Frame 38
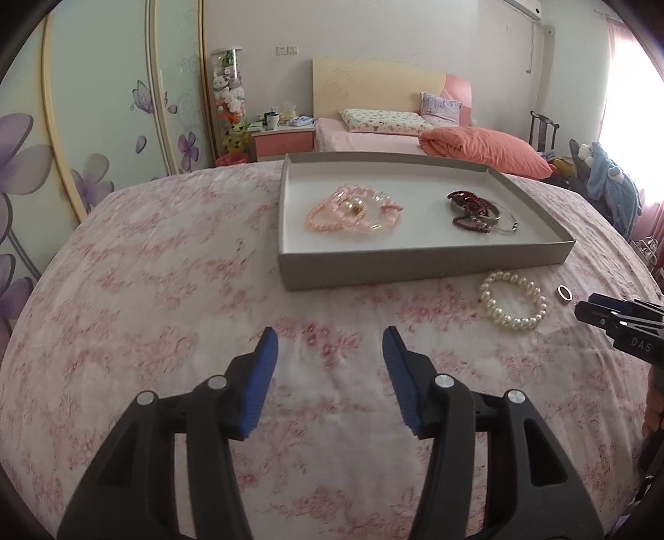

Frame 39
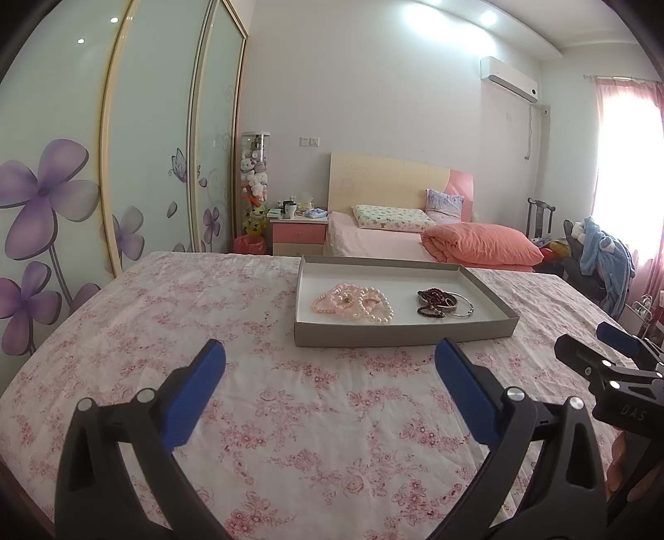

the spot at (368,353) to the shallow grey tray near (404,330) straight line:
48mm
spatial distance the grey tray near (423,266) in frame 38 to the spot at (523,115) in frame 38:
3243mm
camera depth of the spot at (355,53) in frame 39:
1716mm
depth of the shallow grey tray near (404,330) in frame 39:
281mm
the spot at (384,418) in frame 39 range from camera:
200mm
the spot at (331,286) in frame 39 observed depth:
420mm
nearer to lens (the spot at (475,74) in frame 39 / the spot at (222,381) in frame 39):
the spot at (222,381) in frame 39
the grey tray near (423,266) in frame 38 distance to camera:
179mm
